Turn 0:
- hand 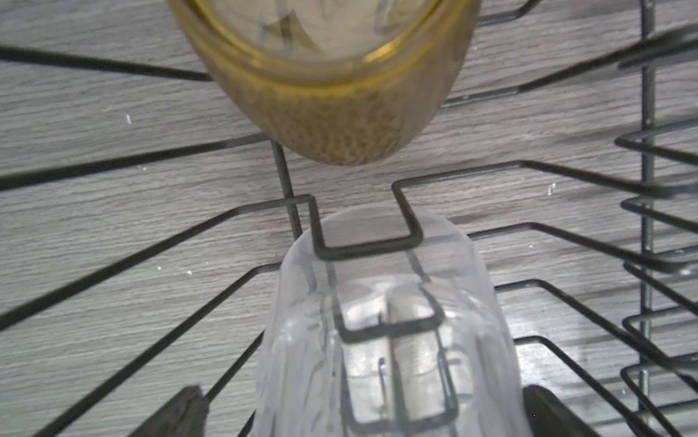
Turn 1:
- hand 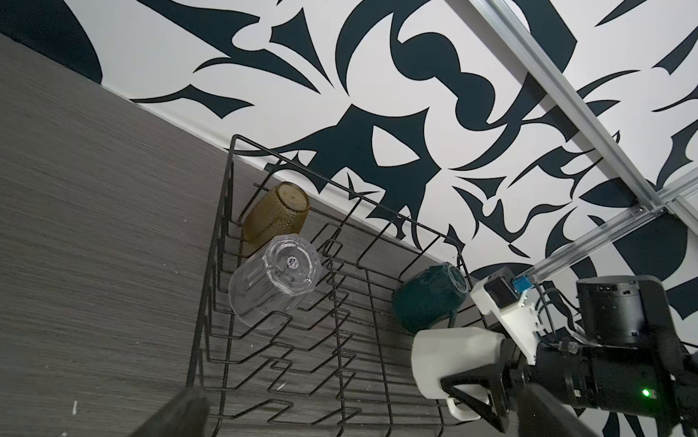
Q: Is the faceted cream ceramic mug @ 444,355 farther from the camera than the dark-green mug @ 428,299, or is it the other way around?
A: the dark-green mug
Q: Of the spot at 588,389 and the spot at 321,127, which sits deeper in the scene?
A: the spot at 321,127
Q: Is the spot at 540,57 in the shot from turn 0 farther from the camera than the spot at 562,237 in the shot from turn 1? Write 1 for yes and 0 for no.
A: 0
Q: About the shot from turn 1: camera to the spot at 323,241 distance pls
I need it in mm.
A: 581 mm
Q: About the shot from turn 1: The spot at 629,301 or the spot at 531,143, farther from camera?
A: the spot at 531,143
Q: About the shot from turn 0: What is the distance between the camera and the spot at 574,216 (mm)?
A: 155 mm
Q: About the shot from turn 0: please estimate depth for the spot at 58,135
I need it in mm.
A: 154 mm
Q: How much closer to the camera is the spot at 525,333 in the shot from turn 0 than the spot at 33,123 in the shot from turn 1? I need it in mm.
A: 218 mm
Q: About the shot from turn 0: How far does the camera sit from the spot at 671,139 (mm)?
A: 147 mm
